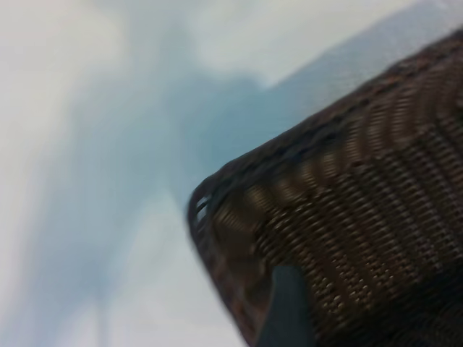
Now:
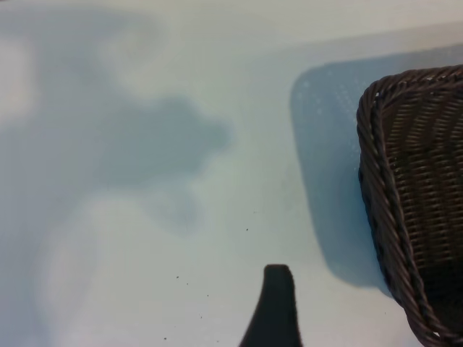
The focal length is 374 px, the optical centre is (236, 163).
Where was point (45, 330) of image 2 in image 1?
[48, 233]
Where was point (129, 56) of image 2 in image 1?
out of view
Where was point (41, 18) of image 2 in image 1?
out of view
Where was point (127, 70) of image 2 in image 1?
out of view
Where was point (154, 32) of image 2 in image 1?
out of view
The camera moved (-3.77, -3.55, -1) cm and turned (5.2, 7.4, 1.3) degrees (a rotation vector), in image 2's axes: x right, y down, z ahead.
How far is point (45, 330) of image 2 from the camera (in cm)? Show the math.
Match in image 1: (48, 233)
Lens distortion: small
With the camera's turn undone = (48, 233) rotated by (-5.2, -7.4, -1.3) degrees = (-20, 281)
Shift in x = -20 - 45 = -65 px
Pixels from centre = -20 - 236 = -256 px
Depth = (focal length · move right - pixels from centre · move ahead) / shift = (374 · (-3.77) - (-256) · (-1)) / (-65) = (-1409.98 - 256) / (-65) = -1665.98 / (-65) = 25.6 cm
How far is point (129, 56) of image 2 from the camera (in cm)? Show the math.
Match in image 1: out of view, so can't triangulate
Depth ≈ 31.0 cm
